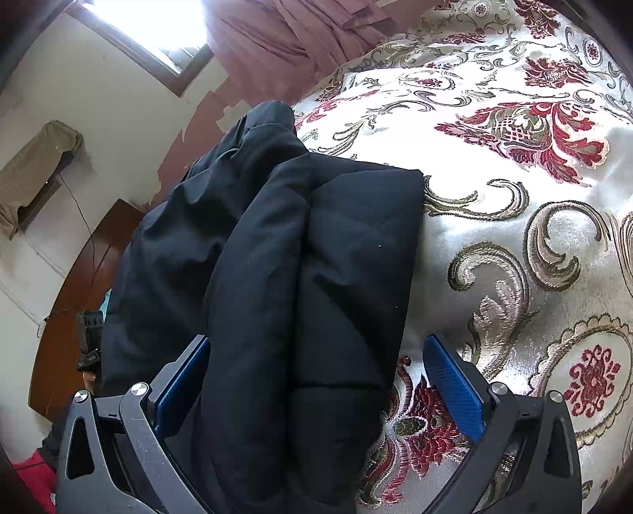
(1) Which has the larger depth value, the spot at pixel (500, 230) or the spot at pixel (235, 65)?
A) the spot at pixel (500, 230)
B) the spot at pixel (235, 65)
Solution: B) the spot at pixel (235, 65)
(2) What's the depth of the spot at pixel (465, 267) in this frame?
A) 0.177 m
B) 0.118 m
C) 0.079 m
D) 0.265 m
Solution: C) 0.079 m
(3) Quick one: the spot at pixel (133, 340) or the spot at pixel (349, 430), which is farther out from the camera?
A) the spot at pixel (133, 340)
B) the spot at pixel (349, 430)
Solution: A) the spot at pixel (133, 340)
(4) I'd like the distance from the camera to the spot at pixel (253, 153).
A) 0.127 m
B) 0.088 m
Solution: A) 0.127 m
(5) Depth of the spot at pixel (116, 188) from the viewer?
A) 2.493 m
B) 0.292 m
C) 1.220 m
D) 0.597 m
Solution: C) 1.220 m
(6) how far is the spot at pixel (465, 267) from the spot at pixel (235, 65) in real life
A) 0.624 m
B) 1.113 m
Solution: B) 1.113 m
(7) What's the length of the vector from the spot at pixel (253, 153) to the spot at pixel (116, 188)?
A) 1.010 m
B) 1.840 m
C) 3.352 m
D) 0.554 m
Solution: B) 1.840 m
